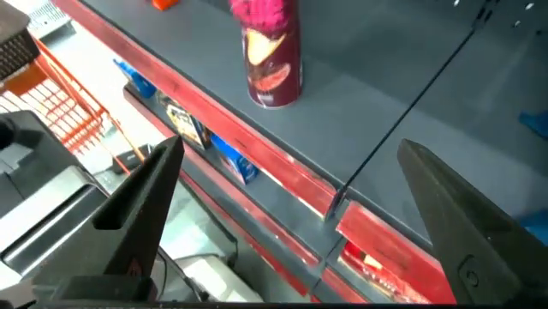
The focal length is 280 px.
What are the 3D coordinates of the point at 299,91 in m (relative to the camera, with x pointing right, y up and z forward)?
(0.032, 0.071, 0.324)

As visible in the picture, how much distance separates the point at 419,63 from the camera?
35.9cm

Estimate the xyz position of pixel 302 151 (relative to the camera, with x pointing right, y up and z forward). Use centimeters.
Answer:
(3.4, 0.3, 30.7)

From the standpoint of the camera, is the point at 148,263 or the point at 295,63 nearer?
the point at 148,263

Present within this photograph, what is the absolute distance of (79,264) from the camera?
0.218ft

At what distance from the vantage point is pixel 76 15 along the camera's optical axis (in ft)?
1.73

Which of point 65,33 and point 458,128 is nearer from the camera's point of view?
point 458,128

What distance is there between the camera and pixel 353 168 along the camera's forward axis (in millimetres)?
291

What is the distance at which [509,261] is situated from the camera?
0.07 m

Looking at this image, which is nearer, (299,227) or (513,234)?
(513,234)

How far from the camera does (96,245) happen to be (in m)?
0.07

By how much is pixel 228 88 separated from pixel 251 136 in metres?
0.08

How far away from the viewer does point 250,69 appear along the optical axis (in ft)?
0.95

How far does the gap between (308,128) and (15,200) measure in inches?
18.04

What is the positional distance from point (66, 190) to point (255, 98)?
1.074ft

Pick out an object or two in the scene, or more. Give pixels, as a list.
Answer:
- orange wire cart [59,94]

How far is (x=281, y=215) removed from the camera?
727 millimetres

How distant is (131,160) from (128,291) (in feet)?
5.33
